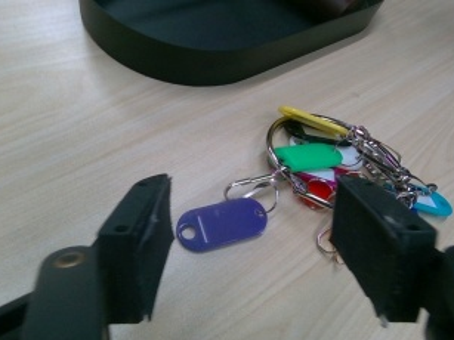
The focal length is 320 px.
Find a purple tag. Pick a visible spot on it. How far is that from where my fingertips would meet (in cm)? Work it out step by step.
Where the fingertips would meet: pixel (249, 198), depth ≈ 11.4 cm
Purple tag: pixel (213, 225), depth ≈ 16.0 cm
Forward = object depth − fingertip depth = 16.0 − 11.4 = 4.6 cm
Right of the fingertips ≈ -1.4 cm
Down from the fingertips ≈ 1.6 cm
Straight-line distance = √(forward² + right² + down²) = √(4.6² + (-1.4)² + 1.6²) = 5.1 cm
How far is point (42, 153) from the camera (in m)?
0.164
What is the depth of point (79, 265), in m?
0.067
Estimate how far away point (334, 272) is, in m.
0.167
